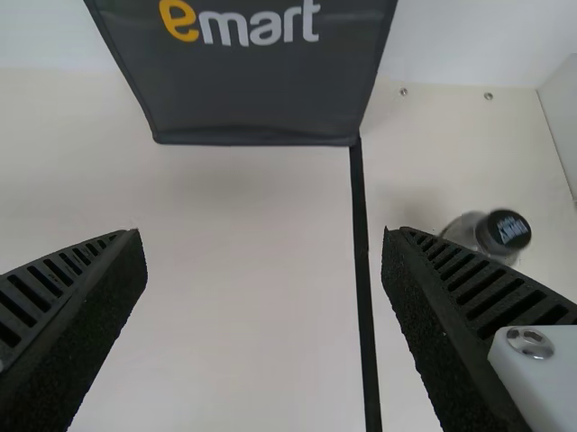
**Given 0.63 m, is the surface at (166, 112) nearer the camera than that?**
yes

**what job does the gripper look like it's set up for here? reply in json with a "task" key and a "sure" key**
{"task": "maybe picking up an item from the table and putting it in the container", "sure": false}

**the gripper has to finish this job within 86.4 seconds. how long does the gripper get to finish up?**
it gets 86.4 seconds to finish.

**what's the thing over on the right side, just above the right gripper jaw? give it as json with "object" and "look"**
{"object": "bottle", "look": "black round cap with pale lettering on top"}

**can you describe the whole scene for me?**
two dark ridged gripper jaws reach in from the bottom over a pale tabletop with a black strip running down it. a dark grey fabric-looking container marked emart sits at the top, and a bottle with a black cap stands on the right. there are also two small screw-like dots near the top right.

